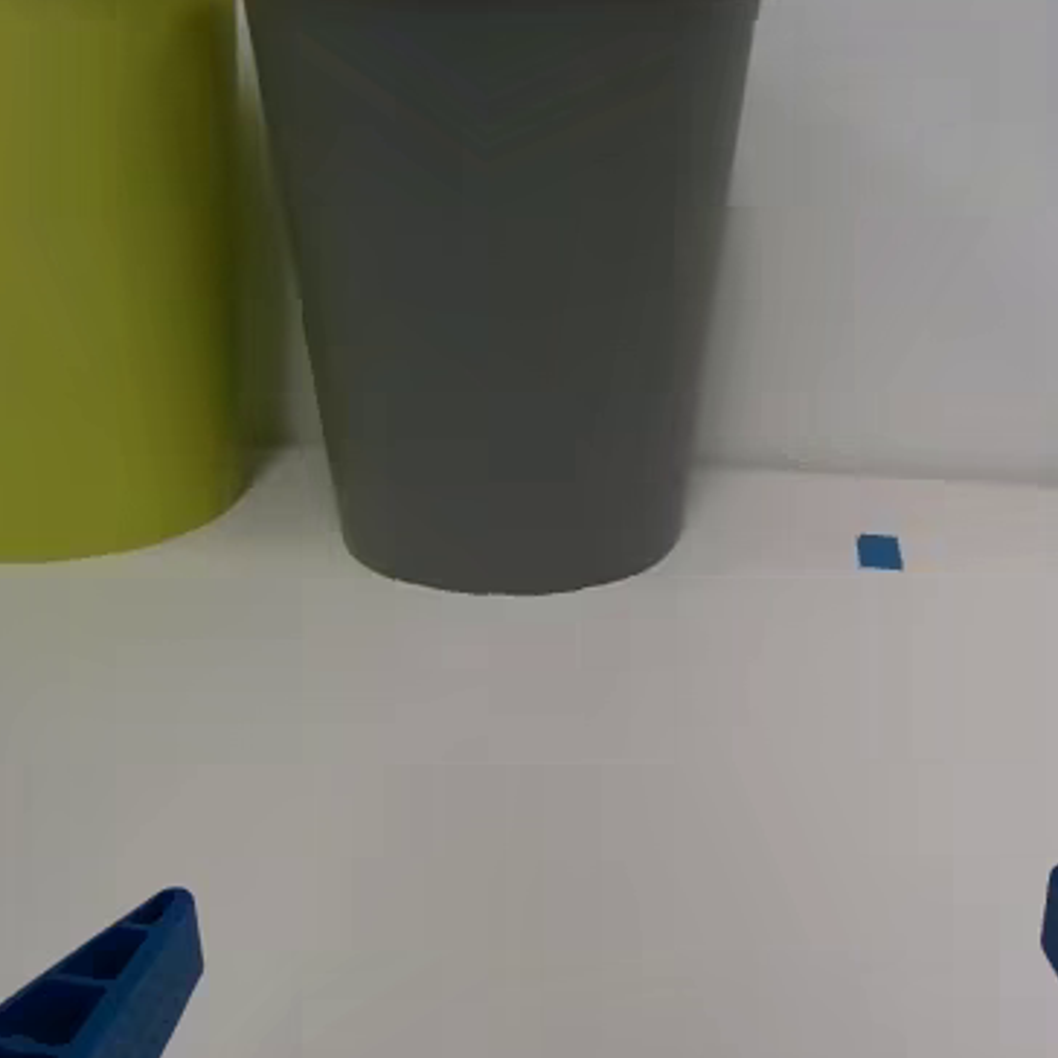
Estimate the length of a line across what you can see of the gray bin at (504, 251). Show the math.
Actual span ≈ 16.1 cm
Opposite edges: (300, 281), (713, 281)
Apparent span = 713 - 300 = 413 px
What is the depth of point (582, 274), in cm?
40.8
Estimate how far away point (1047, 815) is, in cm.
34.4
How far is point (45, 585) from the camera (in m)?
0.47
